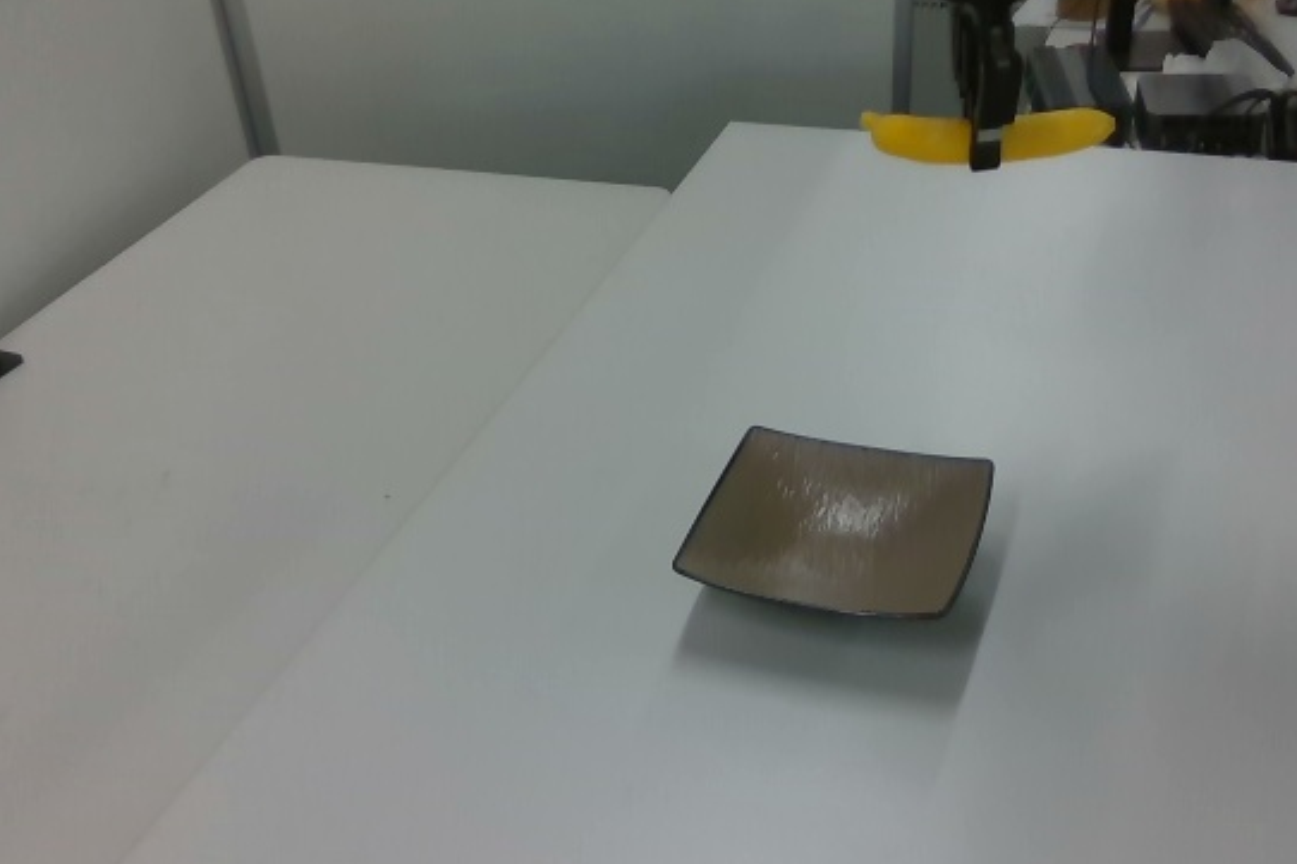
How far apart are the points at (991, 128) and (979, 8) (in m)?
0.093
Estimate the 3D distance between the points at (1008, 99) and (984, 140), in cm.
5.0
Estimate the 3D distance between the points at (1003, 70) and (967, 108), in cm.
10.5
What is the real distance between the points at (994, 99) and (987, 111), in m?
0.012
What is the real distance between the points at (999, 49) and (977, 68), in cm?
3.8
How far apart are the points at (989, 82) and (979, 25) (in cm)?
4.2
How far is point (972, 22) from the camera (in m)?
1.046
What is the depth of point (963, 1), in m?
1.017
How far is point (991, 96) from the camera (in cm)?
103.2
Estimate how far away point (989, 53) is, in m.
1.041
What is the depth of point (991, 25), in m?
1.020
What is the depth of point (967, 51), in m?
1.048
